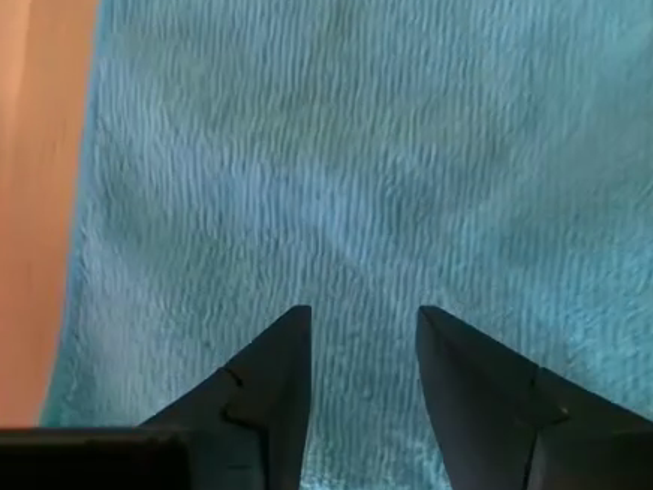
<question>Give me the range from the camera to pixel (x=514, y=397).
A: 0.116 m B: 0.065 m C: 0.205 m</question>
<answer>B</answer>
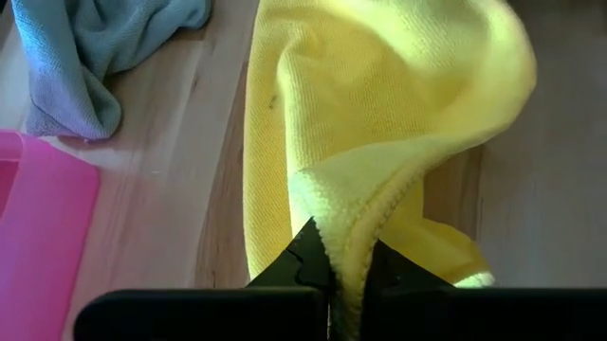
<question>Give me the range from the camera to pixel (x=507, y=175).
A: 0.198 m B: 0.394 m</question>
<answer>A</answer>
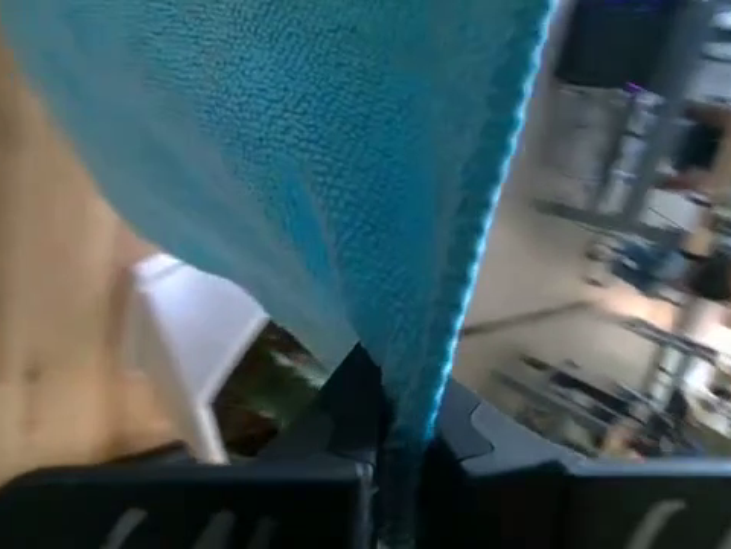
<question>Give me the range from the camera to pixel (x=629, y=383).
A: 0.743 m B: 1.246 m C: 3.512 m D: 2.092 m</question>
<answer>C</answer>
